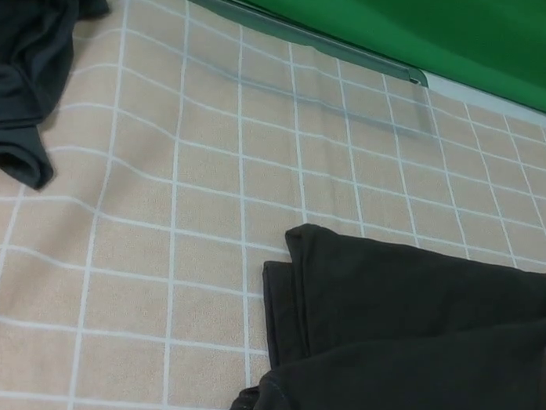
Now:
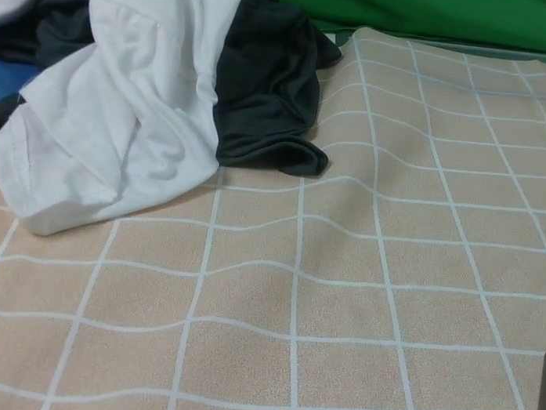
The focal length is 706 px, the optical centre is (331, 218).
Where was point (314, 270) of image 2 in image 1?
[7, 310]
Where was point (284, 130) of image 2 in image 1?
[17, 118]
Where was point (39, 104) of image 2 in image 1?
out of view
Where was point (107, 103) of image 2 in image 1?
out of view
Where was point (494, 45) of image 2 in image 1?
[277, 16]
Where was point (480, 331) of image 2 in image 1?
[152, 386]
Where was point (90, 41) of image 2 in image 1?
out of view
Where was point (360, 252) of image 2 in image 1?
[63, 285]
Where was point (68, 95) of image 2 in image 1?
out of view
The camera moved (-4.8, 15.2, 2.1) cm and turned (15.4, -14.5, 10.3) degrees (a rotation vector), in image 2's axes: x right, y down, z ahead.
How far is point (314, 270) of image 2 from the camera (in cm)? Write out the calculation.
In image 1: (7, 310)
Lens distortion: small
Without the rotation = (7, 310) rotated by (-15.4, 14.5, -10.3) degrees = (226, 542)
Shift in y = 542 - 270 = 272 px
Pixels from centre = 542 - 218 = 324 px
Depth = (focal length × move down - pixels from centre × move ahead) / shift = (706 × 15.2 - 324 × 2.1) / 272 = (10731.2 - 680.4) / 272 = 10050.8 / 272 = 37.0 cm
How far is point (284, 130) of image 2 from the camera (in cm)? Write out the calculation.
In image 1: (17, 118)
Lens distortion: small
Without the rotation = (17, 118) rotated by (-15.4, 14.5, -10.3) degrees = (217, 348)
Shift in y = 348 - 130 = 218 px
Pixels from centre = 348 - 218 = 130 px
Depth = (focal length × move down - pixels from centre × move ahead) / shift = (706 × 15.2 - 130 × 2.1) / 218 = (10731.2 - 273) / 218 = 10458.2 / 218 = 48.0 cm
